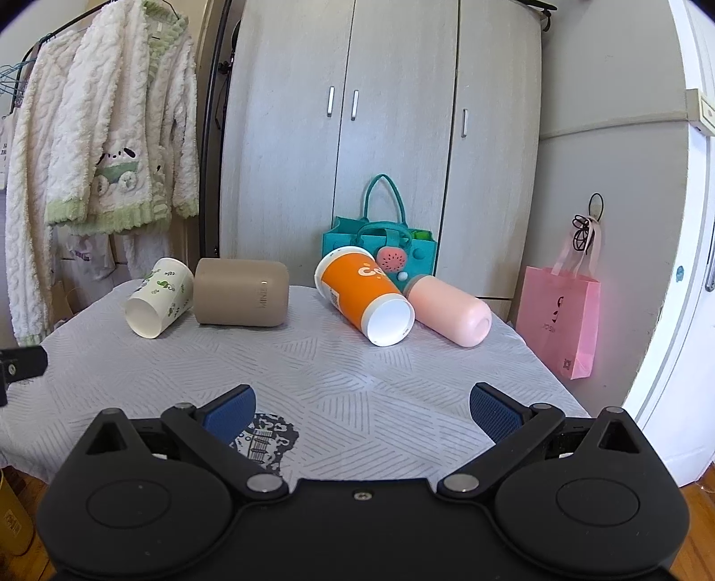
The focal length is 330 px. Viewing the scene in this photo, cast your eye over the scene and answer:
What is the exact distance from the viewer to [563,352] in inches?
30.18

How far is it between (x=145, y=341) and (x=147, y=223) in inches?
19.72

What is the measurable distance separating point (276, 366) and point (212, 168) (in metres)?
1.014

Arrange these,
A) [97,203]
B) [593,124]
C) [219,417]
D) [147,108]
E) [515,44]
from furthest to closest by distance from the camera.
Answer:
[515,44] → [593,124] → [147,108] → [97,203] → [219,417]

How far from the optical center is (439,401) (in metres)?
0.279

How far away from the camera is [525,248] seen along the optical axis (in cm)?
112.9

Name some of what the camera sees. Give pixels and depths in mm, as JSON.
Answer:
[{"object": "orange cup", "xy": [364, 295], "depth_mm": 362}, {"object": "pink cup", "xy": [449, 309], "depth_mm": 380}, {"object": "wardrobe", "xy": [380, 134], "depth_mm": 905}, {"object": "pink gift bag", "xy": [559, 320], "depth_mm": 808}, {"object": "grey patterned cloth", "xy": [335, 371], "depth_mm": 304}, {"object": "tan cylindrical cup", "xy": [241, 292], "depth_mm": 332}]

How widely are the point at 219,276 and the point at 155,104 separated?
68.2 cm

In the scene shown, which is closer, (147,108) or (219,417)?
(219,417)

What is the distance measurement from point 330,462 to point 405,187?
927 millimetres

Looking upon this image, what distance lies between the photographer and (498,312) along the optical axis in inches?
47.00

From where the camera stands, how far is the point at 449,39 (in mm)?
793

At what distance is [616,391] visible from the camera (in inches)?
24.50

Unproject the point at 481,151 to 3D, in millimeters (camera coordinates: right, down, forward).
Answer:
(396, -529, 960)

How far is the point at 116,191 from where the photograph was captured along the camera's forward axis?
1.865ft

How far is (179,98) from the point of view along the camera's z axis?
0.686 meters

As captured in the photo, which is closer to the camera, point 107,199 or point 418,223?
point 107,199

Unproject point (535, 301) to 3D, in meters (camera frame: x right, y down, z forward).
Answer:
(0.529, -0.029, 0.913)
